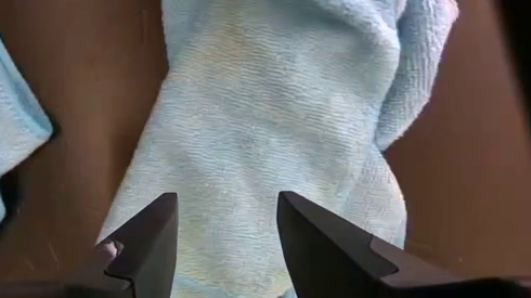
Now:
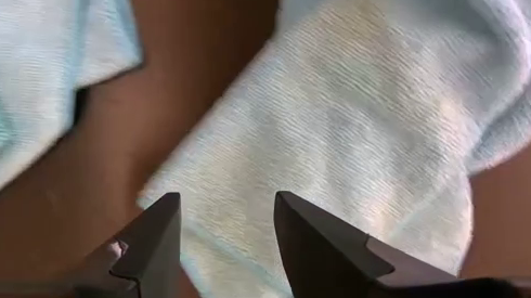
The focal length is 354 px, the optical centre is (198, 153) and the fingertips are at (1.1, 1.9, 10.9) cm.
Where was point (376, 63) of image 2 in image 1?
[258, 80]
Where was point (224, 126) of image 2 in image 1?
[145, 173]
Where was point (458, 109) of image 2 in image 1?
[349, 99]
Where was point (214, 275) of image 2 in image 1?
out of view
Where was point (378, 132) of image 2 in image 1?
[283, 140]
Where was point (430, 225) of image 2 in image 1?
[364, 206]
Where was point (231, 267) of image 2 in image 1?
[196, 297]
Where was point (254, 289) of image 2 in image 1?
out of view
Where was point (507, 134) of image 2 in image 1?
[402, 105]
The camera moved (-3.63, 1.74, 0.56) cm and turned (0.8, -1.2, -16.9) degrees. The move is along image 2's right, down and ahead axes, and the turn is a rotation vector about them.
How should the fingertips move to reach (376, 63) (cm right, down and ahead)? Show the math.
In image 1: (258, 80)
Lens distortion: small
With the camera's turn undone = (258, 80) rotated by (-0.8, 1.2, 16.9) degrees = (283, 106)
Parallax in x = 283 - 376 = -93 px
Pixels from centre = 283 - 198 = 85 px
Depth = (focal length · move right - pixels from centre · move ahead) / parallax = (354 · (-3.63) - 85 · 0.56) / (-93) = (-1285.02 - 47.6) / (-93) = -1332.62 / (-93) = 14.3 cm
Right of the camera = (x - centre x) · depth / focal length = (376 - 198) · 14.3 / 354 = 7.2 cm
Down from the camera = (y - centre y) · depth / focal length = (63 - 153) · 14.3 / 354 = -3.6 cm
Offset = (right, down, depth) - fingertips = (7.2, -3.6, 14.3) - (1.1, 1.9, 10.9) = (6.1, -5.5, 3.4) cm
If I closed now, would that point be between the fingertips? no
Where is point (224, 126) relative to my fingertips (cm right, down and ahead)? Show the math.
In image 1: (145, 173)
Lens distortion: small
With the camera's turn undone = (145, 173) rotated by (-0.8, 1.2, 16.9) degrees = (148, 163)
Parallax in x = 148 - 224 = -76 px
Pixels from centre = 148 - 198 = -50 px
Depth = (focal length · move right - pixels from centre · move ahead) / parallax = (354 · (-3.63) - (-50) · 0.56) / (-76) = (-1285.02 - (-28)) / (-76) = -1257.02 / (-76) = 16.5 cm
Right of the camera = (x - centre x) · depth / focal length = (224 - 198) · 16.5 / 354 = 1.2 cm
Down from the camera = (y - centre y) · depth / focal length = (126 - 153) · 16.5 / 354 = -1.3 cm
Offset = (right, down, depth) - fingertips = (1.2, -1.3, 16.5) - (1.1, 1.9, 10.9) = (0.1, -3.2, 5.6) cm
If I closed now, would that point be between the fingertips? no
